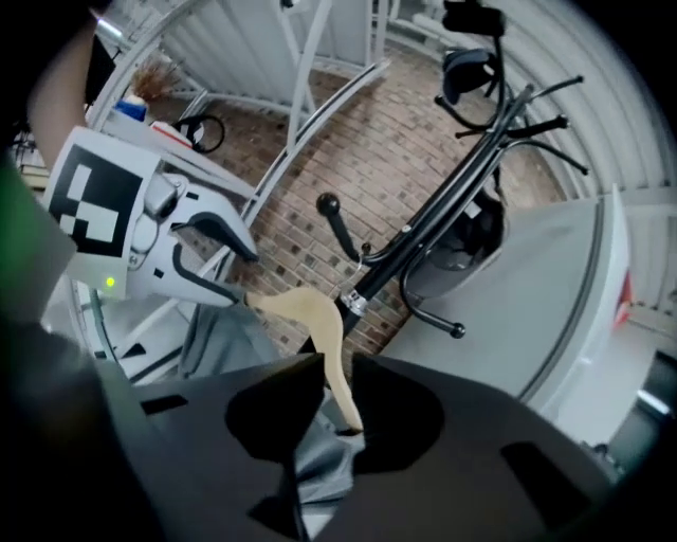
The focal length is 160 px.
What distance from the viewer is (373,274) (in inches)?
8.55

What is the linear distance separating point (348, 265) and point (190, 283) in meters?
0.594

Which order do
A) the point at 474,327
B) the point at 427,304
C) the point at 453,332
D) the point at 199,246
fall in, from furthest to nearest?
the point at 199,246
the point at 427,304
the point at 474,327
the point at 453,332

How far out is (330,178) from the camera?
0.633 meters

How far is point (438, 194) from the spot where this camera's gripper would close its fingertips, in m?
0.230

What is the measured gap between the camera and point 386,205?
25.08 inches

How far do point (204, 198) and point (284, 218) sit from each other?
59.9 centimetres

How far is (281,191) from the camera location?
65.2 cm

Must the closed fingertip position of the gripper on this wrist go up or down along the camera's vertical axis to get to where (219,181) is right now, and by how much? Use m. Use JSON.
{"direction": "up", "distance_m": 0.314}

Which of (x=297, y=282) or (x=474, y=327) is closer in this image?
(x=474, y=327)

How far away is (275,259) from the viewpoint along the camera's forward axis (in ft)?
2.277

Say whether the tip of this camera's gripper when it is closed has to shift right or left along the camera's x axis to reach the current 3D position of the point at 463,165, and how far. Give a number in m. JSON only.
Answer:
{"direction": "right", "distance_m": 0.195}

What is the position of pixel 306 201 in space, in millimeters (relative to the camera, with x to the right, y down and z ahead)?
(-145, -300, 653)

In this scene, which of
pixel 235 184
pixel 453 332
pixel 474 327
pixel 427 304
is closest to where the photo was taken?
pixel 453 332

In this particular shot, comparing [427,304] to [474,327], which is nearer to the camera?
[474,327]

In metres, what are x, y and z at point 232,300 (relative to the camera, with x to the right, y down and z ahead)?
(-0.118, 0.032, 0.156)

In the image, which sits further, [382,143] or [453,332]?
[382,143]

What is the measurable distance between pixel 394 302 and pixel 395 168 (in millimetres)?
591

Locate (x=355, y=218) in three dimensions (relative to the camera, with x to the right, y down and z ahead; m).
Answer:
(0.068, -0.220, 0.651)

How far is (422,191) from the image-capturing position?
61.8 cm

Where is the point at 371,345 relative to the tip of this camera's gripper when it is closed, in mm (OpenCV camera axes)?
(160, 304, 615)

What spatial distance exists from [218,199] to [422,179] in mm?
765

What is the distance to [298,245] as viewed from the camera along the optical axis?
0.681 meters

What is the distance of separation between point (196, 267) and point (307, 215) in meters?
0.538

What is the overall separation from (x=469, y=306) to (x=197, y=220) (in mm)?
586

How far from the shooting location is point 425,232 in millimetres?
196

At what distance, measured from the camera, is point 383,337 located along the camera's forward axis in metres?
0.712
